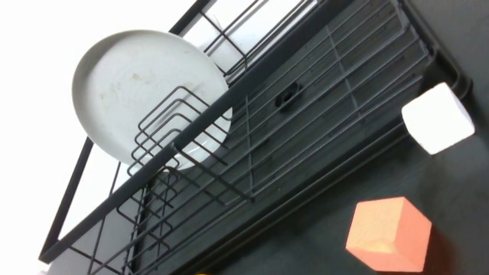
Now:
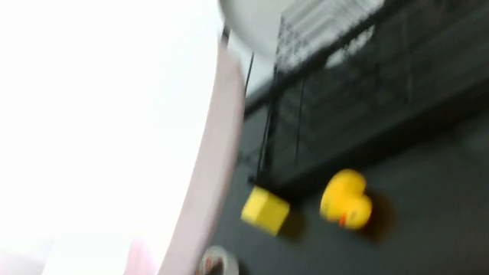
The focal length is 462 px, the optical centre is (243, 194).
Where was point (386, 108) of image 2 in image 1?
[234, 207]
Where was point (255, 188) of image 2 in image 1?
out of view
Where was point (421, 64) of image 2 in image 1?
[261, 165]
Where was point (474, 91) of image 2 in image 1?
[304, 187]
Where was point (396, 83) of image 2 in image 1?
[242, 183]
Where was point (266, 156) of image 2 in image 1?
[129, 265]
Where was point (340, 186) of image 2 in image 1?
out of view
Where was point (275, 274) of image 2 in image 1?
out of view
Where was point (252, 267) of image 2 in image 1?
out of view
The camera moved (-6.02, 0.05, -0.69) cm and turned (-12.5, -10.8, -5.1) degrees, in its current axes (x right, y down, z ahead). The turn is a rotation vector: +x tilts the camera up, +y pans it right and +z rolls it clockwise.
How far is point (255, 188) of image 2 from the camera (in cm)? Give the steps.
In image 1: out of view, so can't triangulate
Depth ~ 55.9 cm
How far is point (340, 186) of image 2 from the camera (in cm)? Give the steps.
In image 1: out of view, so can't triangulate
Depth ~ 43.7 cm
